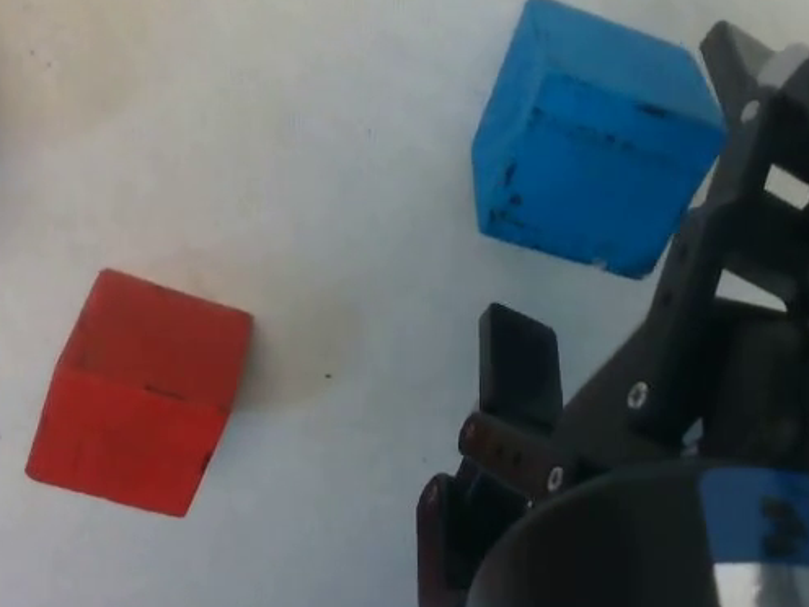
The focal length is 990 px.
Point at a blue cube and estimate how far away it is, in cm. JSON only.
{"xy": [594, 137], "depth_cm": 24.3}
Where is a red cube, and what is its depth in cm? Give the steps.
Location: (141, 394)
Opposite edges: (107, 500), (174, 290)
Size in pixels = sqrt((174 - 107)**2 + (500 - 290)**2) = 220 px
Real size ~ 6.8 cm
Depth = focal length * real size / size in pixels = 990 * 6.8 / 220 = 30.6 cm
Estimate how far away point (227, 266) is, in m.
0.318
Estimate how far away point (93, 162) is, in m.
0.293
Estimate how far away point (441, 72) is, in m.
0.282
